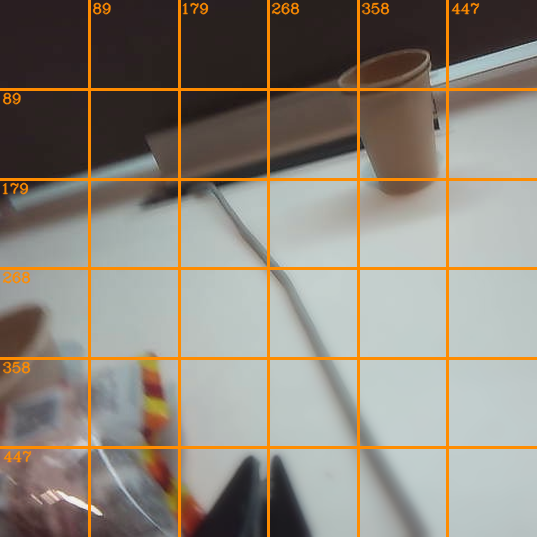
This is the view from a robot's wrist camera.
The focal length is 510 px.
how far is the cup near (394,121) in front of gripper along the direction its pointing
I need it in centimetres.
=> 34.1
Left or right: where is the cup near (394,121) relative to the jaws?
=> right
